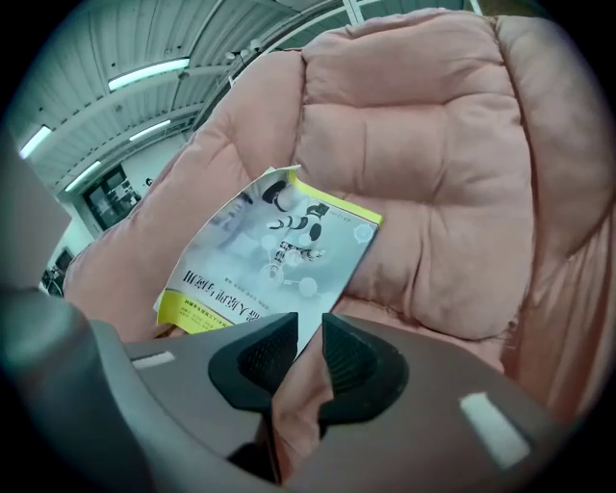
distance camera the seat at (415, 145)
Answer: 14.1 cm.
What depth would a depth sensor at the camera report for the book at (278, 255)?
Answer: 18.6 cm.
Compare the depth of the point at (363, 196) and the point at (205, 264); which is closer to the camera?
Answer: The point at (205, 264).
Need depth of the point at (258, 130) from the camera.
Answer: 20.7 cm.
